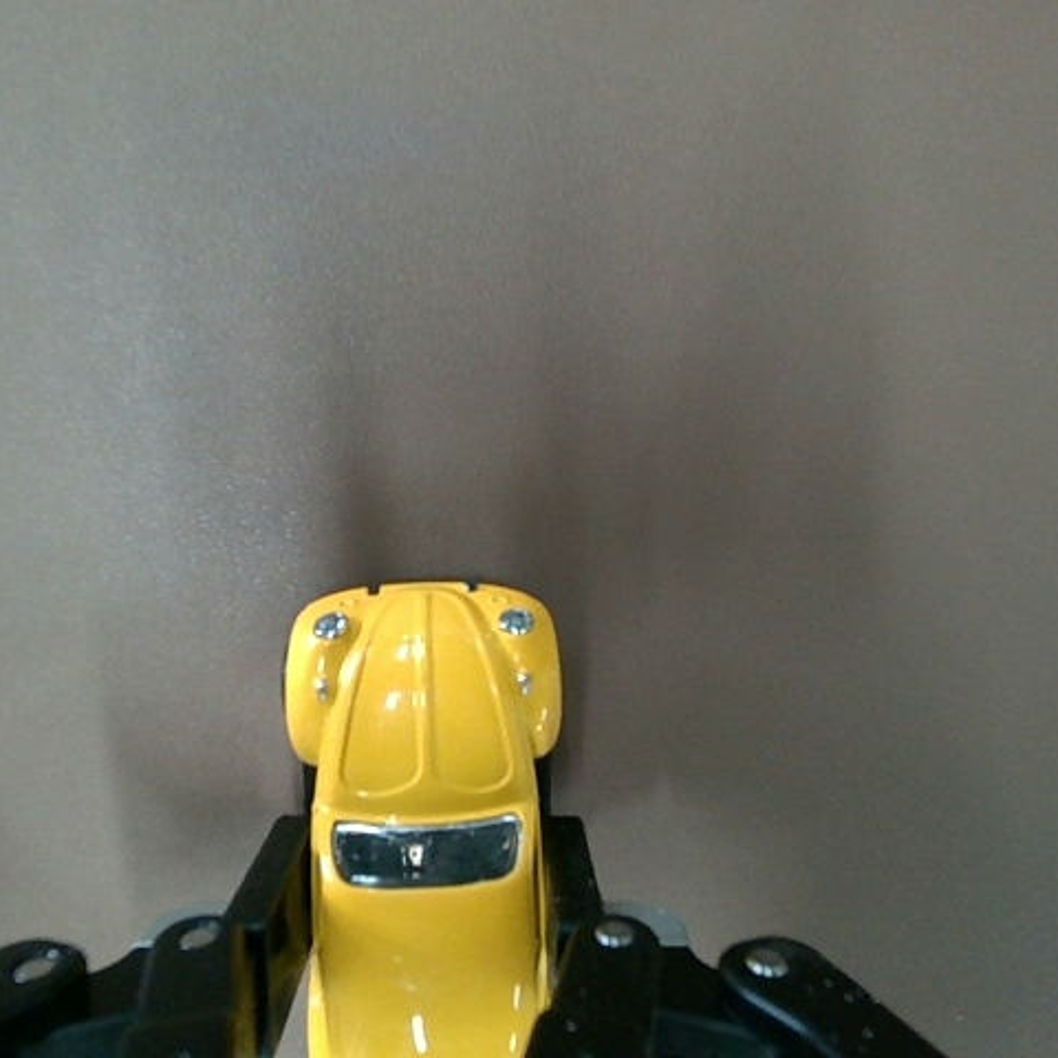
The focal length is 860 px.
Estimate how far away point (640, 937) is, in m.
0.116
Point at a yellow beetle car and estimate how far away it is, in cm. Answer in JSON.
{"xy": [422, 688], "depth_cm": 13.4}
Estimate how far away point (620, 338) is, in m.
0.159
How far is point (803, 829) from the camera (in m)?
0.175
